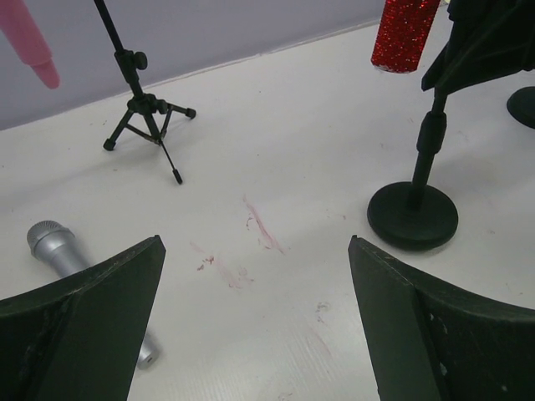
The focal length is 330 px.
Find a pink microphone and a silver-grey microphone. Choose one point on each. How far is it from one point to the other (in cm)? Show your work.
Pink microphone: at (19, 27), depth ≈ 33.1 cm
Silver-grey microphone: at (53, 244), depth ≈ 39.3 cm
Offset across the image ≈ 23.0 cm
Depth offset = 39.3 - 33.1 = 6.2 cm
Straight-line distance = √(offset across the image² + depth offset²) = √(23.0² + 6.2²) = 23.8 cm
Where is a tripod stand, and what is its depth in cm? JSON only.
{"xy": [144, 104], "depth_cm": 46.3}
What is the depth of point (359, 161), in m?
0.51
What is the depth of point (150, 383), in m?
0.33
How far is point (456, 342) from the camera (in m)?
0.06
